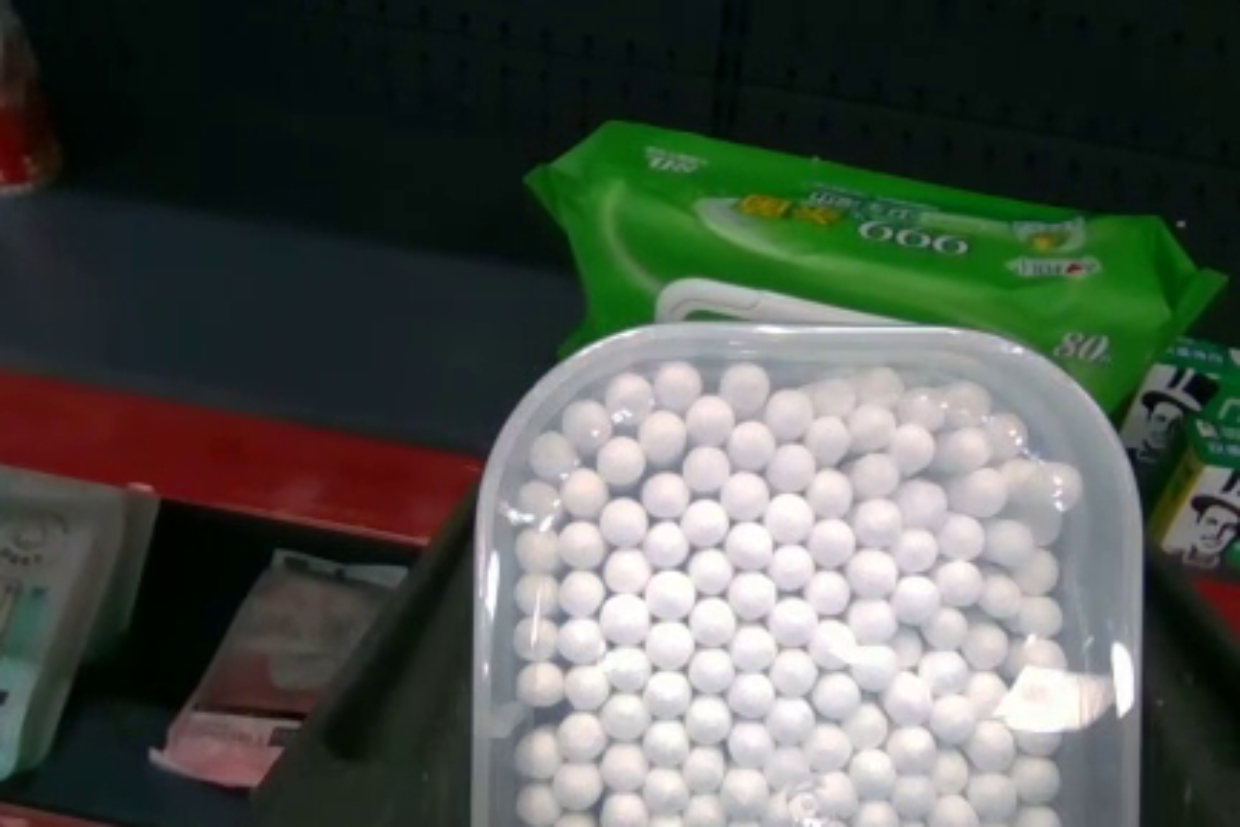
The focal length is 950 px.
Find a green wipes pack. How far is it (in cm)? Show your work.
Pixel: (721, 231)
Opposite edges: (569, 234), (1202, 304)
Size in pixels = √((1202 - 569)² + (304 - 234)²) = 637 px
Physical size ≈ 19.4 cm
Distance from the camera = focal length × physical size / size in pixels = 950 × 19.4 / 637 = 28.9 cm
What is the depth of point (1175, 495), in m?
0.339
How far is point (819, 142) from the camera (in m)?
0.565
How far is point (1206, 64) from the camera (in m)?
0.512
